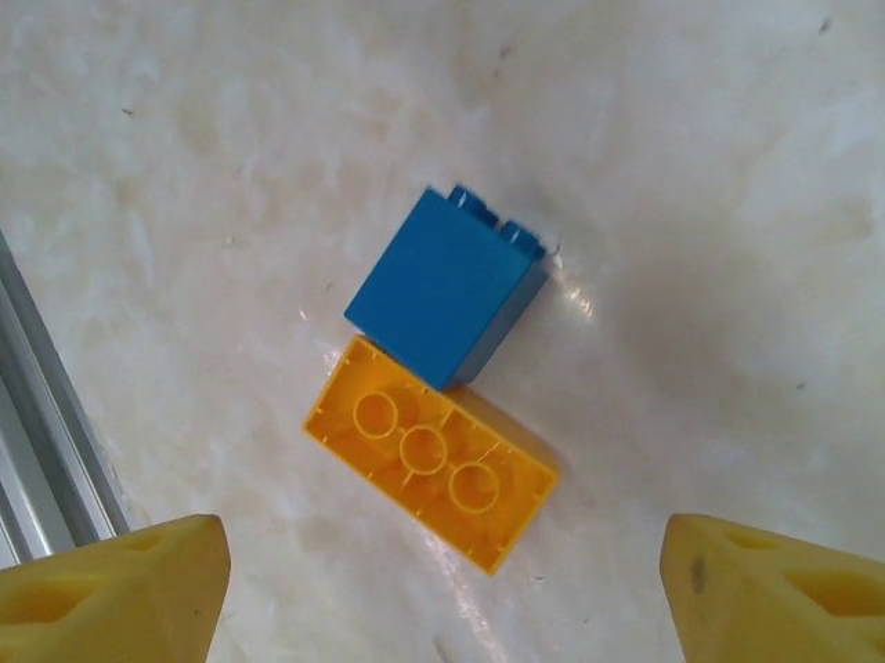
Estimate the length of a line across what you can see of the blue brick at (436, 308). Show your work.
Real span ≈ 4.4 cm
Opposite edges: (400, 362), (497, 219)
Span in pixels = sqrt((497 - 400)^2 + (362 - 219)^2) = 173 px
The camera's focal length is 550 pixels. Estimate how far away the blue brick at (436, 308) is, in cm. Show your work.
Distance from the camera = focal length * real span / span in pixels = 550 * 4.4 / 173 = 14.0 cm
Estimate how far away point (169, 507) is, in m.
0.192
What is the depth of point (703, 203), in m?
0.140
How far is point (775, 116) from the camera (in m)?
0.135
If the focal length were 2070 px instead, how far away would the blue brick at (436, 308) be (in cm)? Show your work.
Distance from the camera = focal length * real span / span in pixels = 2070 * 4.4 / 173 = 52.6 cm
